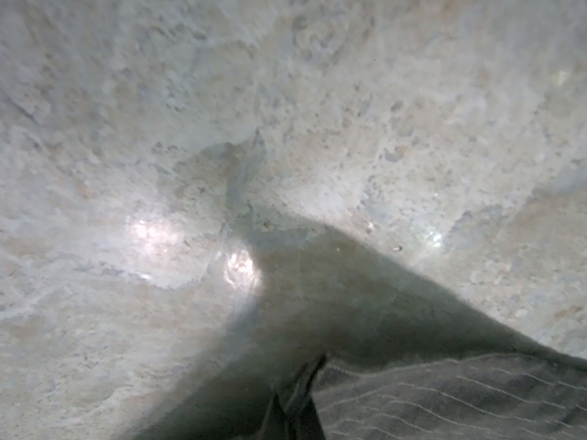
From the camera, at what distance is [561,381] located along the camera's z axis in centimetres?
15.9

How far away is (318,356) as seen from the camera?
0.130m

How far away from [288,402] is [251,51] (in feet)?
0.275

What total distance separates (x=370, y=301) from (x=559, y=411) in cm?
13.9

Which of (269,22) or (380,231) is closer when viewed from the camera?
(269,22)

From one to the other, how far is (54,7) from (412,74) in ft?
0.258

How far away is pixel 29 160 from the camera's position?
77mm

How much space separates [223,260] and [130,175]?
35mm

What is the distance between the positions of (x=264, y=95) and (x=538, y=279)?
12.2cm

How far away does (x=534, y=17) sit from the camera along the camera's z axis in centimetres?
7.6

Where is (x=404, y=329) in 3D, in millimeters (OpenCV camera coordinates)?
(45, 42, 128)

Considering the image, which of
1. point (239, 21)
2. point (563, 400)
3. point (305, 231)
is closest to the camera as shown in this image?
point (239, 21)

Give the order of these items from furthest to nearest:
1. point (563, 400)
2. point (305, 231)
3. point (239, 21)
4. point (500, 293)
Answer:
point (563, 400) > point (500, 293) > point (305, 231) > point (239, 21)

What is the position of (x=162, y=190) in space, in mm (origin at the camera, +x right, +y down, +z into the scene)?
(-35, -7, 85)

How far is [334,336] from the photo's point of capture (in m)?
0.124

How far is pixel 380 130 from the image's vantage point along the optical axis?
8.5 cm

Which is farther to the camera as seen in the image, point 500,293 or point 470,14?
point 500,293

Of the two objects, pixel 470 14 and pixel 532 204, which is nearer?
pixel 470 14

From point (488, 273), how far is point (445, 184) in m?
0.045

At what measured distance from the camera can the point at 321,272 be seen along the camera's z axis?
0.107 metres

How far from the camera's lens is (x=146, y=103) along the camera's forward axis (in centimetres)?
7.4

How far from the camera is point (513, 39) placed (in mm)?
77

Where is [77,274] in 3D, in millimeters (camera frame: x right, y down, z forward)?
(-66, 16, 95)
